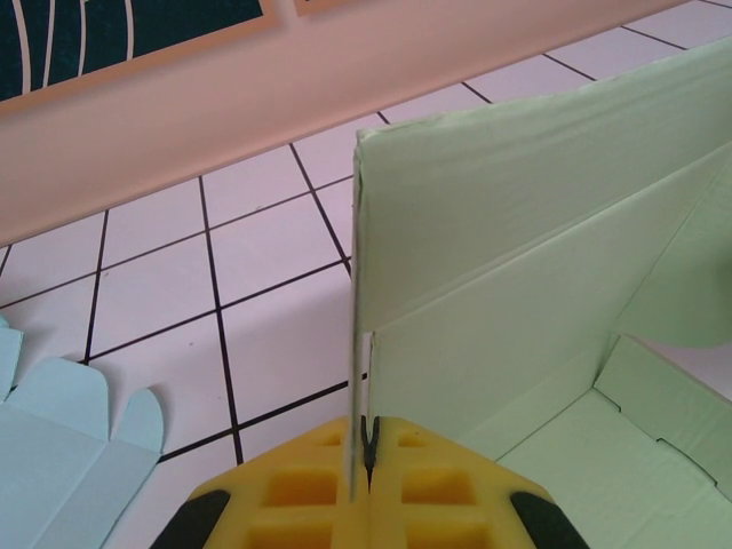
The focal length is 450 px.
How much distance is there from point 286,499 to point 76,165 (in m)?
0.501

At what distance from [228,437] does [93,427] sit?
93 mm

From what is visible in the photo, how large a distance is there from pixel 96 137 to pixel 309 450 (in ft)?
1.586

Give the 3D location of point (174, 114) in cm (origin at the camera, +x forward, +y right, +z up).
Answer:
(45.8, -19.3, 16.5)

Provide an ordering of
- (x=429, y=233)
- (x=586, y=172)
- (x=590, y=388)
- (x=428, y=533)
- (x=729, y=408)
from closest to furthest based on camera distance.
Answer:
(x=428, y=533)
(x=429, y=233)
(x=586, y=172)
(x=729, y=408)
(x=590, y=388)

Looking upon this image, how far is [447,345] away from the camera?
11.2 cm

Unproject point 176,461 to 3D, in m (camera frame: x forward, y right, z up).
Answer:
(0.254, -0.106, -0.104)

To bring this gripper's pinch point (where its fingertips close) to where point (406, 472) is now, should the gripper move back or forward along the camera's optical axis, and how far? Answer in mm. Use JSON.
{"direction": "back", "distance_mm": 24}

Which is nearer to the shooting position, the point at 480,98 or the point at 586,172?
the point at 586,172

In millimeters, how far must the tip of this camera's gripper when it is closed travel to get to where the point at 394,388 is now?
16

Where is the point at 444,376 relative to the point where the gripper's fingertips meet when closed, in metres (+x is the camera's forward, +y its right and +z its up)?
(0.028, 0.020, 0.007)

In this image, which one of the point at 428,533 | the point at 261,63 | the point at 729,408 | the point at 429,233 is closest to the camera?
the point at 428,533

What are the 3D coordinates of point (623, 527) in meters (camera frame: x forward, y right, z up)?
(0.189, 0.110, -0.106)

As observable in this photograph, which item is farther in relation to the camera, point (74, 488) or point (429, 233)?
point (74, 488)

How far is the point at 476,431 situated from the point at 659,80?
0.127 meters

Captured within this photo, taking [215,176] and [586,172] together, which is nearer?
[586,172]

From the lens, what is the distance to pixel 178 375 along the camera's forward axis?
0.295 metres

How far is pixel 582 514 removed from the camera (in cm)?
19.5

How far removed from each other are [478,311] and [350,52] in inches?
17.27

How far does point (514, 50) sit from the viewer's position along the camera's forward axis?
0.519m

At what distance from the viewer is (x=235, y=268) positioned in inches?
14.06

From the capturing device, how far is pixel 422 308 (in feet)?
0.307

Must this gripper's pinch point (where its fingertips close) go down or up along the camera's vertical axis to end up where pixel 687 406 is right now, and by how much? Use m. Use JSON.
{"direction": "down", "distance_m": 0.022}

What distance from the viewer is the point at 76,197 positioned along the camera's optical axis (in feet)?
1.565

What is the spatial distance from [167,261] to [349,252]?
15.9 cm

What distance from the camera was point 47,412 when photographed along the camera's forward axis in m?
0.294

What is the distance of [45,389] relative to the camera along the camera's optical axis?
0.303 metres
